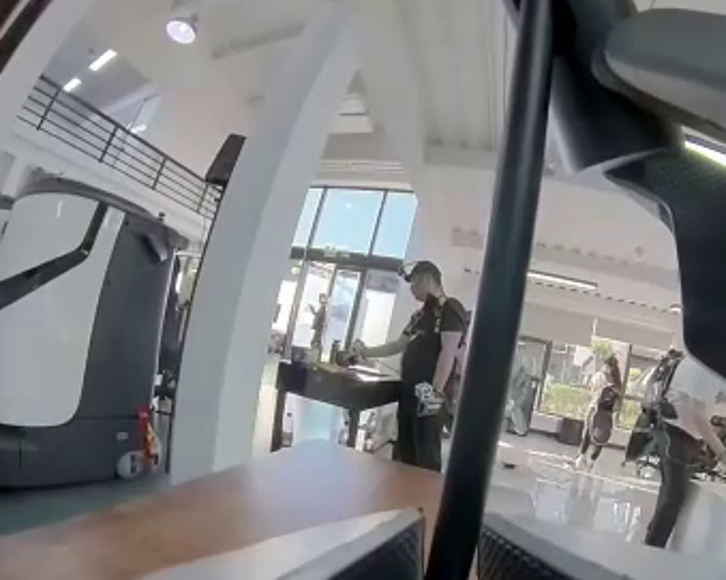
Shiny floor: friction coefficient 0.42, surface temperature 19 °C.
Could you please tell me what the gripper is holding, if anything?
Nothing that can be seen

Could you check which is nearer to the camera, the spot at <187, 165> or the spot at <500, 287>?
the spot at <500, 287>

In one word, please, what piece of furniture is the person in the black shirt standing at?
Table

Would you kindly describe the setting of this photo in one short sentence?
It is a bright indoor hall with a high ceiling and large windows.

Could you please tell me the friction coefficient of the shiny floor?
The friction coefficient of the shiny floor is 0.42.

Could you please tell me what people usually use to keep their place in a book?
A bookmark

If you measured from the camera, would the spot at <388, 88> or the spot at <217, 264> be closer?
the spot at <217, 264>

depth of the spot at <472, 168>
105.0in

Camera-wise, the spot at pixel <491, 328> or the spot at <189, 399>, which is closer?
the spot at pixel <491, 328>

